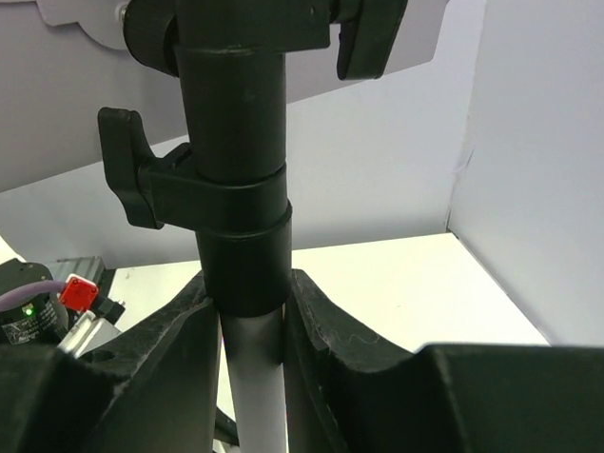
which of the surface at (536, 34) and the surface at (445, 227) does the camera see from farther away surface at (445, 227)
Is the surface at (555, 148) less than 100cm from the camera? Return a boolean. true
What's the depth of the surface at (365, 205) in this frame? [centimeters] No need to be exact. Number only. 87
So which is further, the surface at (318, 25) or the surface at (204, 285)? surface at (204, 285)
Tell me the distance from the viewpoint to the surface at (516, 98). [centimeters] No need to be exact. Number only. 67
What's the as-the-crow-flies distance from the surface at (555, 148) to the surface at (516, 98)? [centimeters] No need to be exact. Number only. 11
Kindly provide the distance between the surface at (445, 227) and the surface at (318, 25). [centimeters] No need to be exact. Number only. 92
